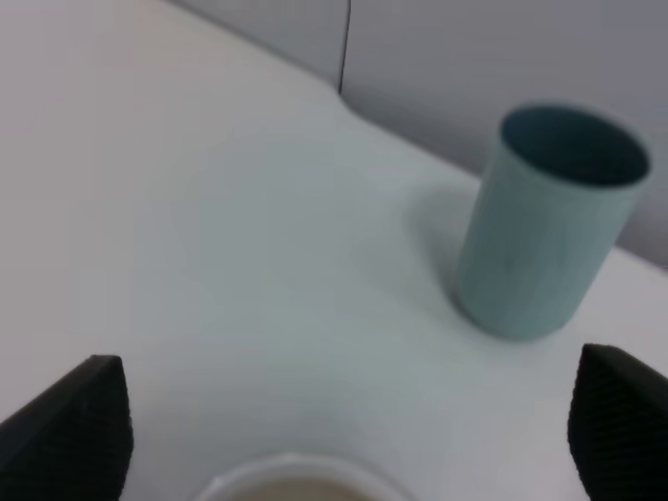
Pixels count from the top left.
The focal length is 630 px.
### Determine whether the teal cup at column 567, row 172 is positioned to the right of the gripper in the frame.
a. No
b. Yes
b.

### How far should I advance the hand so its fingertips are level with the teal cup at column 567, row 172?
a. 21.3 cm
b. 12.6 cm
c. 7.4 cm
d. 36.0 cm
a.

